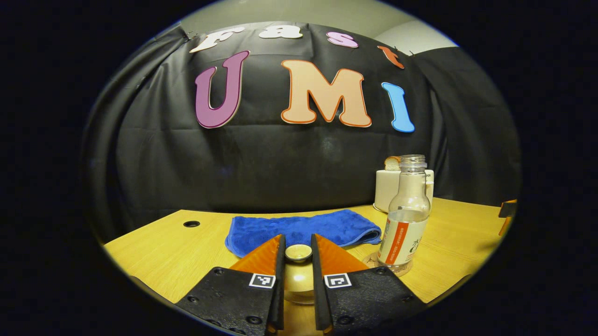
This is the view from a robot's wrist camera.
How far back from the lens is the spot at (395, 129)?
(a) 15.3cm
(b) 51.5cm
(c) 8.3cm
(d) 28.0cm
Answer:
b
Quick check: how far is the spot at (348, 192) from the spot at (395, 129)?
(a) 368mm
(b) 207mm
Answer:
a
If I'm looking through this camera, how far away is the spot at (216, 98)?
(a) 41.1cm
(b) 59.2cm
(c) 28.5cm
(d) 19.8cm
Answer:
a
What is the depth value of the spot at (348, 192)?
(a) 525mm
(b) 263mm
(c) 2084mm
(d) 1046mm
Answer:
a
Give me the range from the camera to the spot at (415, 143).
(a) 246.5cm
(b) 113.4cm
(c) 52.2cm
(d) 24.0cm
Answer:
c
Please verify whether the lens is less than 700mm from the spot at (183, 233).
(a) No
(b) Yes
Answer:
b
